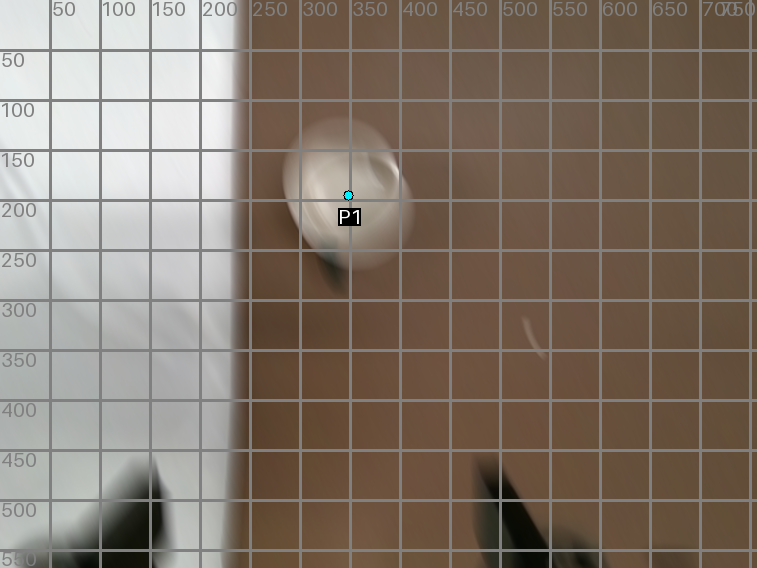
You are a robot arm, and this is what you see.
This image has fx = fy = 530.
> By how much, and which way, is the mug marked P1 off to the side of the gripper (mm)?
right by 5
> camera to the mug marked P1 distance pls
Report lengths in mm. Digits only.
514
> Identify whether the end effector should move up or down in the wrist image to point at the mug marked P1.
up
